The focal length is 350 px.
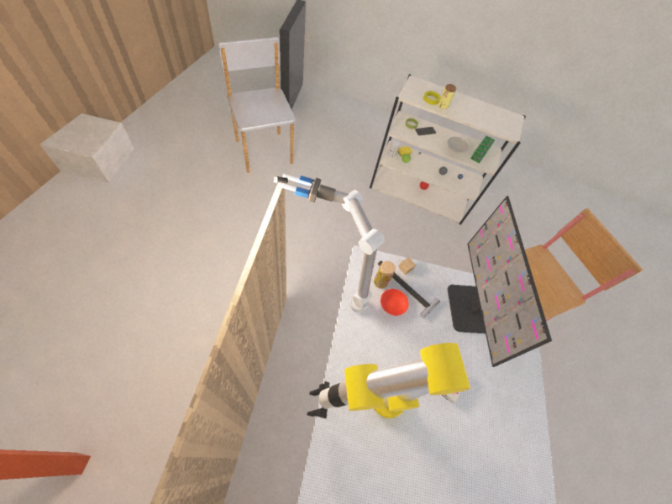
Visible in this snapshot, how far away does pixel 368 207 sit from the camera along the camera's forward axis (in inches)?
113.36

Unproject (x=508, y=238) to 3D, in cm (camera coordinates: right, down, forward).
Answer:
(62.6, -5.0, 126.4)

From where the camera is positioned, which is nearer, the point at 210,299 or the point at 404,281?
the point at 404,281

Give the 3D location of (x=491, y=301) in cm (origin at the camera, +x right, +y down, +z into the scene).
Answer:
(60.0, 18.9, 134.3)

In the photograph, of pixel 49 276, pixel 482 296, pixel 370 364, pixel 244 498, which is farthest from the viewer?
pixel 49 276

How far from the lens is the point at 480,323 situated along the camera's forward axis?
149.3 cm

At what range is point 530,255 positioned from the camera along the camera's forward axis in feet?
7.35

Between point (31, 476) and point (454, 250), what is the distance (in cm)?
272.1

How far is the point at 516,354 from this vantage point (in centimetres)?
116.9

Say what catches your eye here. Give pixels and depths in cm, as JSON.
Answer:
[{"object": "block", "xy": [406, 265], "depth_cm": 155.4}, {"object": "monitor", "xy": [500, 291], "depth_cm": 129.1}, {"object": "bowl", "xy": [394, 301], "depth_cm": 150.6}, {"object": "jar", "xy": [384, 275], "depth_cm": 142.8}]

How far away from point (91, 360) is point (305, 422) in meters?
1.31

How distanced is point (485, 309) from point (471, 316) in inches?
5.09

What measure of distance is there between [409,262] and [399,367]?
71.8 cm

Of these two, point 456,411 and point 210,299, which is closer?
point 456,411

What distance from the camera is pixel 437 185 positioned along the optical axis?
268.4 centimetres

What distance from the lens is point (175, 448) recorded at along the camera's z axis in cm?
87.8

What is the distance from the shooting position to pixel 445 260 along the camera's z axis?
8.855ft

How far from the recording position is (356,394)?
0.93 meters
